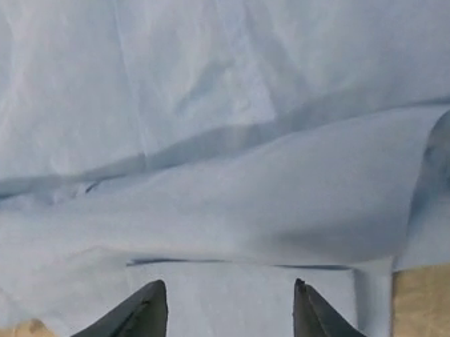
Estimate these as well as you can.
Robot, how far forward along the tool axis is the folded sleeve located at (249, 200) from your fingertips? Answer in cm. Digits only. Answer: 5.6
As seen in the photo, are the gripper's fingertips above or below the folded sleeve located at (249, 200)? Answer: below
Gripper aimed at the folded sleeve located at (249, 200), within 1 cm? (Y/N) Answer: N
